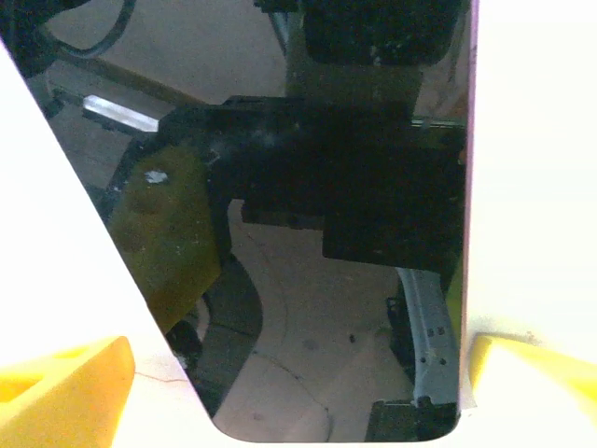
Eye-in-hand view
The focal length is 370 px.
(1) What's the z-distance of the spot at pixel (504, 240) from the camera?
Solution: 7.7 centimeters.
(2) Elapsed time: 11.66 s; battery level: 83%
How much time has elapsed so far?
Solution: The elapsed time is 11.66 s.
(3) Say which is nearer to the lens: the spot at pixel (339, 139) or the spot at pixel (159, 274).
Solution: The spot at pixel (339, 139).
(4) Give me the direct distance from the spot at pixel (339, 139) to the point seen at (326, 187).
Solution: 1.0 centimeters.
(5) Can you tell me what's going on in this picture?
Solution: Two yellow gripper fingertips flank a dark, glossy shape with bright white areas on either side, and dark mechanical-looking parts, a yellowish piece and a silver strip are visible within it.
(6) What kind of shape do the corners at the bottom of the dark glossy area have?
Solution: Rounded
(7) The spot at pixel (215, 415): less than 20 centimeters from camera? (Y/N)
Solution: Y.
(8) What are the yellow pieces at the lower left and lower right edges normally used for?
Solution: They are gripper fingers, normally used for grasping and holding objects.
